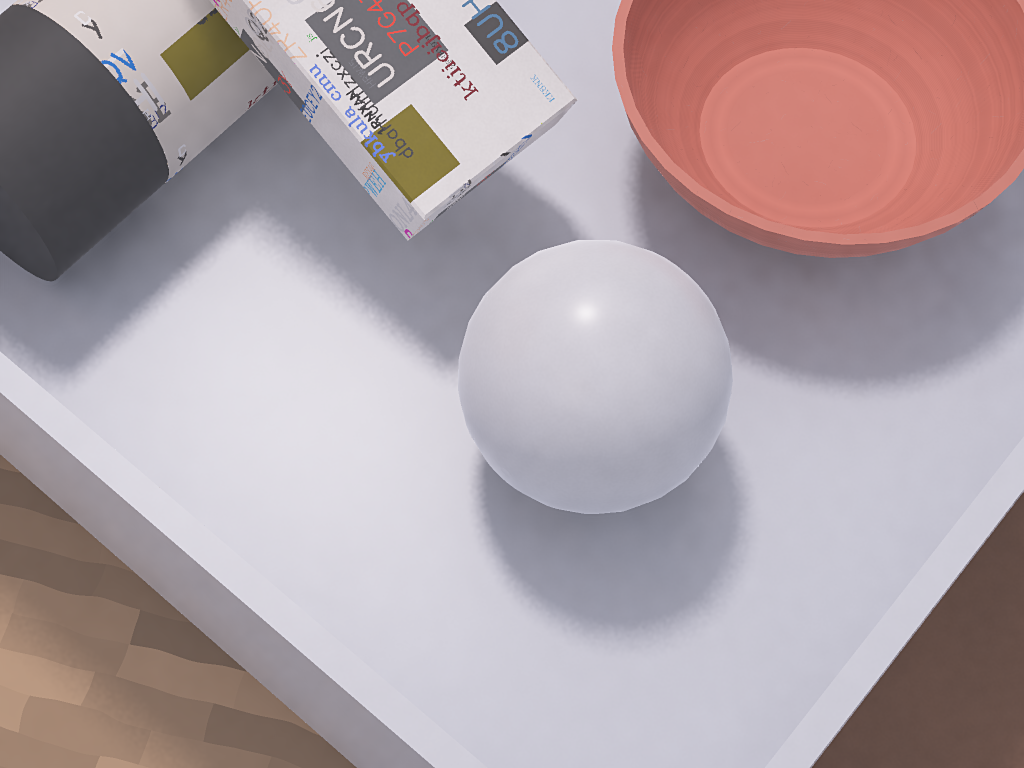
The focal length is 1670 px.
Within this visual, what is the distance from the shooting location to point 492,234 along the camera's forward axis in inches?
18.25

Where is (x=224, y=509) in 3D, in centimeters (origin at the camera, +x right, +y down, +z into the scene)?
(-7.3, 3.2, 42.6)

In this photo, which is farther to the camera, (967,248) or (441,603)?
(967,248)

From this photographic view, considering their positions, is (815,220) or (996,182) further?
(815,220)

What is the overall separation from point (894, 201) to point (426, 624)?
17.6 centimetres

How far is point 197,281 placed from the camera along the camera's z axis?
1.494ft

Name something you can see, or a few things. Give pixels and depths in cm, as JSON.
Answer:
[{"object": "ball", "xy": [595, 376], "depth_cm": 37.4}]

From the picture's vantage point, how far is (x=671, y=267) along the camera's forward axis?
39.6cm

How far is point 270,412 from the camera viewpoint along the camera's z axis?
1.438ft

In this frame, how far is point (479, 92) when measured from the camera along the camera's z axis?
0.423 m

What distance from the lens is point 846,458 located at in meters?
0.435

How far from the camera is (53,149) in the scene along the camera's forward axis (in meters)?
0.411

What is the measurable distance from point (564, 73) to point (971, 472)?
16.3 cm

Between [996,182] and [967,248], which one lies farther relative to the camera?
[967,248]

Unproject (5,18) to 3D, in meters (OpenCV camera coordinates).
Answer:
(-0.129, -0.093, 0.425)

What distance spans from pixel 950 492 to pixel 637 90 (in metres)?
0.135

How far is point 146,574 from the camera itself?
0.409 m

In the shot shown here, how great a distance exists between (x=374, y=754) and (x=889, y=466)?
15.7cm
